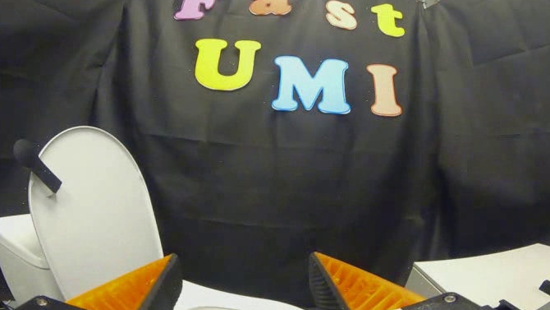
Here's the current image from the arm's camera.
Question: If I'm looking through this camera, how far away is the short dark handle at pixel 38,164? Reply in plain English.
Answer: The camera is 11 inches from the short dark handle at pixel 38,164.

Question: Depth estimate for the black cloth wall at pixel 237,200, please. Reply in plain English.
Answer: Close to 47 inches.

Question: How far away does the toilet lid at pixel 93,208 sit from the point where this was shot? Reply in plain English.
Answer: Depth: 16 inches.

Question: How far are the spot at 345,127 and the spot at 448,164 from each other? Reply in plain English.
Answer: Around 22 inches, point to point.

